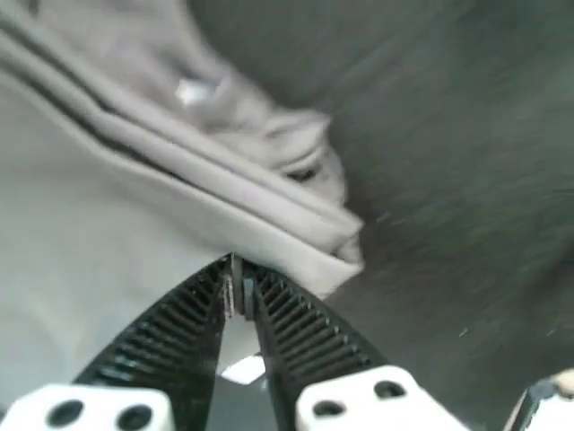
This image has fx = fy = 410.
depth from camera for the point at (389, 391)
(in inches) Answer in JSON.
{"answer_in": 3.2}
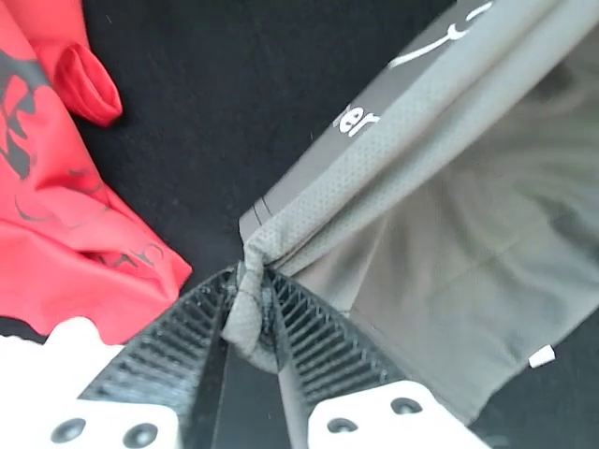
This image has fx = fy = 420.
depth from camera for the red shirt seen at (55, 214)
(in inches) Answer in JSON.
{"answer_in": 8.2}
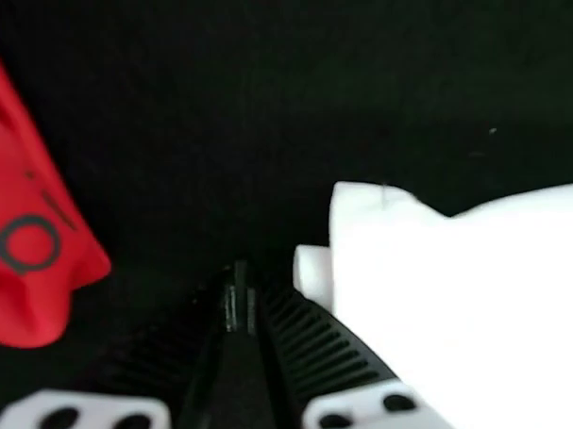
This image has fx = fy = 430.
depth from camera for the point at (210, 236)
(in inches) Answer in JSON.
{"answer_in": 4.8}
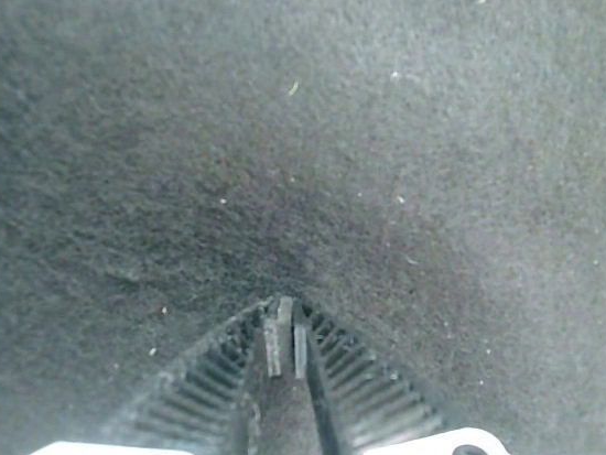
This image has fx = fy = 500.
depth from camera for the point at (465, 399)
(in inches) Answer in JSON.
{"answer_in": 5.8}
